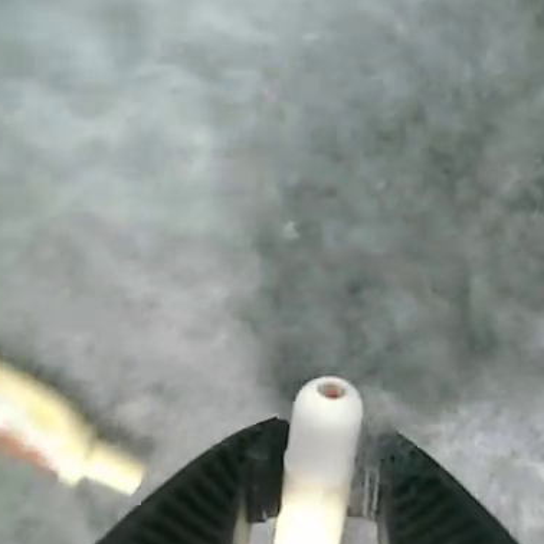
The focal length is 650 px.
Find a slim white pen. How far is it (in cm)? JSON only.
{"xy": [310, 543], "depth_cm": 11.9}
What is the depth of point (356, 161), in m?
0.110
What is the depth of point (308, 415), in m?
0.110
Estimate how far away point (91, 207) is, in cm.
11.4
